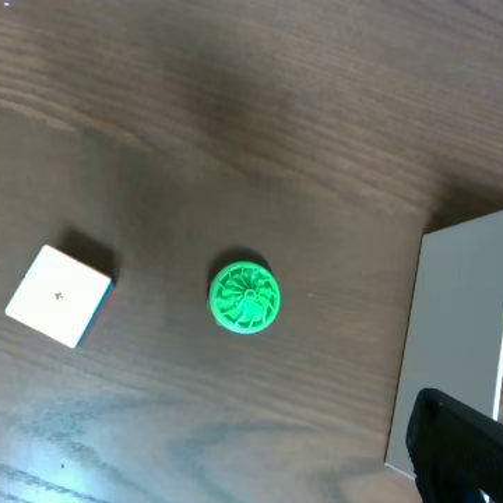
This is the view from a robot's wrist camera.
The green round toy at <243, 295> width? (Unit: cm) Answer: 5.2 centimetres
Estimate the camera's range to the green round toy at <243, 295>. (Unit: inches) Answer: 12.8 inches
